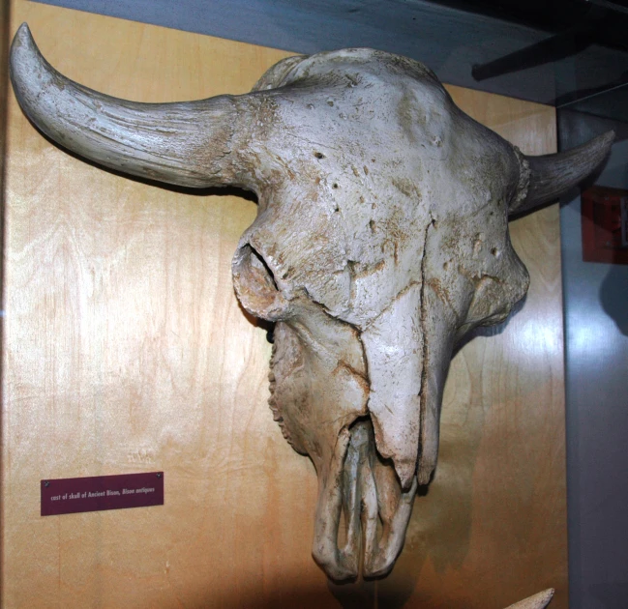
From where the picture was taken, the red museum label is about 1175 mm away.
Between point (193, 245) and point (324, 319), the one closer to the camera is point (324, 319).
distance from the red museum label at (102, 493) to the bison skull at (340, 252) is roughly 408 mm
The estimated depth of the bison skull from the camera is 1062 mm.
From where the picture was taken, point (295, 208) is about 1069 mm away.
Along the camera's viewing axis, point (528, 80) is 1398 mm out.
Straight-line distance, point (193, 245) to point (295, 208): 218 mm.
